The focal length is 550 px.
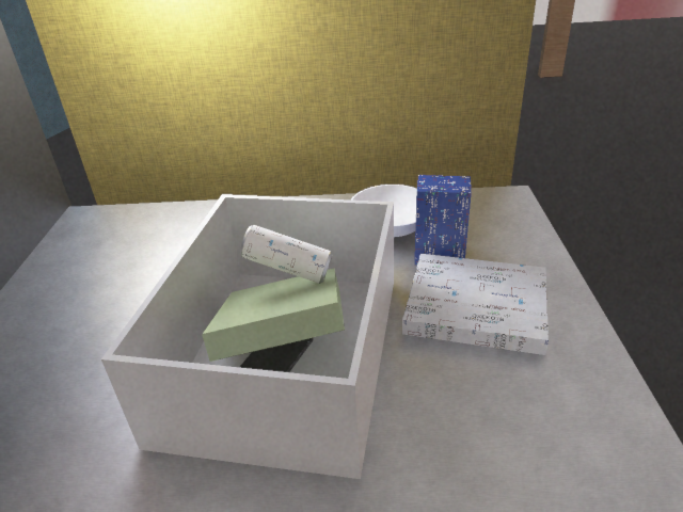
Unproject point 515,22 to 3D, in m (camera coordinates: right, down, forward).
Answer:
(0.391, -0.523, 1.237)

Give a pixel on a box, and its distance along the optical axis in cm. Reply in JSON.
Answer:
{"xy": [274, 316], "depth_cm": 72.1}

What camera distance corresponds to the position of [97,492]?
69.0 centimetres

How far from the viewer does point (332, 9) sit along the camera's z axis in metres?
1.220

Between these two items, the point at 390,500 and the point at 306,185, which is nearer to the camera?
the point at 390,500

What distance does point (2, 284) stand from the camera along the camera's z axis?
105.9cm

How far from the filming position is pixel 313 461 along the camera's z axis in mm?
682

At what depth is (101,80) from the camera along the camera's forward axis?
1.311 m

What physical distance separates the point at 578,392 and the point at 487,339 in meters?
0.147

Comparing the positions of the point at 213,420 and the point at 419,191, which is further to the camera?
the point at 419,191

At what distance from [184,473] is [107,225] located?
708 millimetres

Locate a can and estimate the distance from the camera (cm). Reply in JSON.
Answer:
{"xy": [285, 254], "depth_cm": 82.4}

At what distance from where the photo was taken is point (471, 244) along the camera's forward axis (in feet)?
3.595

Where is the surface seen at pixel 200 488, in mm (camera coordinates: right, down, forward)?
(-176, 290, 688)

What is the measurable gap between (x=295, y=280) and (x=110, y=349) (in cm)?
34.1

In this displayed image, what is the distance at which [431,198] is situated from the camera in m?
0.963

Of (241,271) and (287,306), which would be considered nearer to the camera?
(287,306)

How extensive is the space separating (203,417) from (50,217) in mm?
796

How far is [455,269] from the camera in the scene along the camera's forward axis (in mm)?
980
